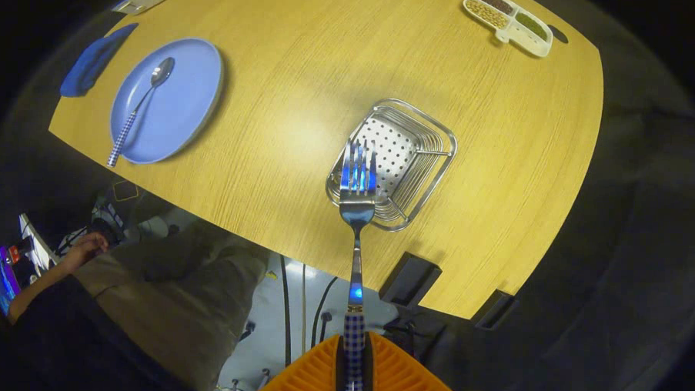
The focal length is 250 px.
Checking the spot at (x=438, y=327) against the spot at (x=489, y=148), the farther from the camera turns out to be the spot at (x=438, y=327).
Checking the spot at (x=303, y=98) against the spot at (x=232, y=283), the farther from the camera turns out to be the spot at (x=232, y=283).
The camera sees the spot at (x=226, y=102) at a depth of 26.9 centimeters.
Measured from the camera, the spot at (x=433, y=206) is 29.6 centimeters away.
